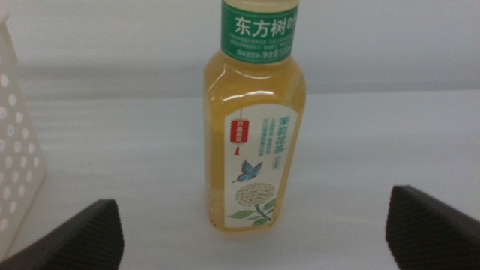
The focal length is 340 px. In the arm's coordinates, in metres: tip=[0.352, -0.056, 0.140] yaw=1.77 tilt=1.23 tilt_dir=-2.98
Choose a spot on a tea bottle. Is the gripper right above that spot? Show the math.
Tea bottle: at (256, 124)
Where the gripper would land: below the image
Error right in the image ≈ 0.009 m
Error up in the image ≈ 0.083 m
Image right, in the arm's axes = (cos(yaw), sin(yaw)) = (cos(1.77), sin(1.77)) = (-0.198, 0.980)
Image up, in the arm's axes = (-sin(yaw), cos(yaw)) = (-0.980, -0.198)
Move = error right * image right + error up * image up = 0.009 * (-0.198, 0.980) + 0.083 * (-0.980, -0.198) = (-0.083, -0.008) m
Goal = tip + move = (0.352, -0.056) + (-0.083, -0.008) = (0.269, -0.064) m
Distance to move = sqrt((-0.083)^2 + (-0.008)^2) = 0.083 m
Lined up (within 0.02 m)? 0.083 >= 0.02, so no
